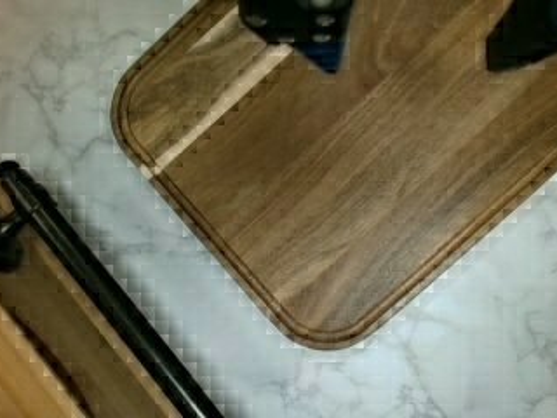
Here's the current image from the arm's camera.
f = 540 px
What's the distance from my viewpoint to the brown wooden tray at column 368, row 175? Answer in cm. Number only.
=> 44.5
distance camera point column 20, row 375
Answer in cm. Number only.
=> 35.1
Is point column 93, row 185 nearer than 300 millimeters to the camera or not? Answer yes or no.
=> No
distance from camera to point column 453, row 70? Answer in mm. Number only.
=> 441
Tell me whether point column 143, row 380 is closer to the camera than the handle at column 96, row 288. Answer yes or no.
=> No
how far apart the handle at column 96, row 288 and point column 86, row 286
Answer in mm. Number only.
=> 8
